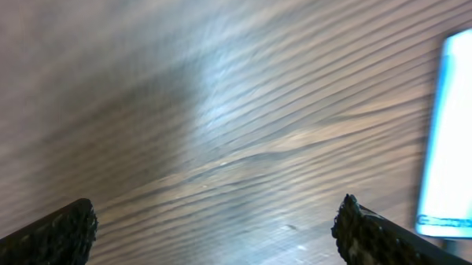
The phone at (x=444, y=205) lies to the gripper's right.
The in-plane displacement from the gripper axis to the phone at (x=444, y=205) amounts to 7 in to the right and 3 in down.
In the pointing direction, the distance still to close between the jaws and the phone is 3 in.
